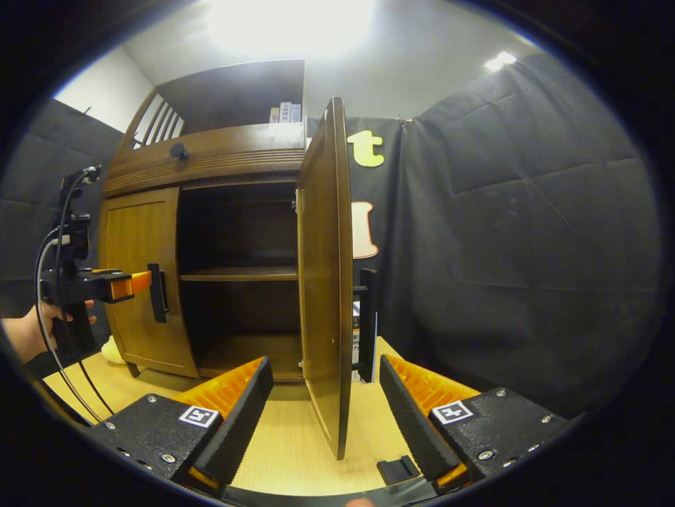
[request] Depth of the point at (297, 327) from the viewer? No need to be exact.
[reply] 79 centimeters
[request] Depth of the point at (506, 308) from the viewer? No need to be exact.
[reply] 54 centimeters
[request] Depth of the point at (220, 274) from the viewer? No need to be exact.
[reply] 41 centimeters
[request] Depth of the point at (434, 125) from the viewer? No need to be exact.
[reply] 91 centimeters
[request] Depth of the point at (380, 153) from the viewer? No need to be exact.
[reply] 120 centimeters
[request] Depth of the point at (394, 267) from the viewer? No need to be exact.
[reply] 112 centimeters
